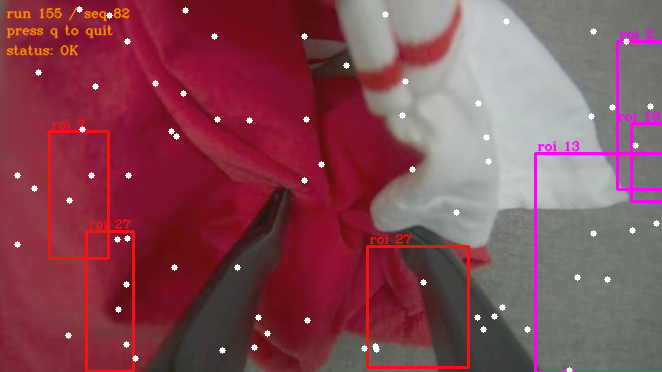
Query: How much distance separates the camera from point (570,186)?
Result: 11 cm
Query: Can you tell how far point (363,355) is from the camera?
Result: 11 cm
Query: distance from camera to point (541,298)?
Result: 10 cm
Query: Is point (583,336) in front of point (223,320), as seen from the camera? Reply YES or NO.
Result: NO
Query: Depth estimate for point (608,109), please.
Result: 11 cm
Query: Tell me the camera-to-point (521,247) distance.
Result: 10 cm
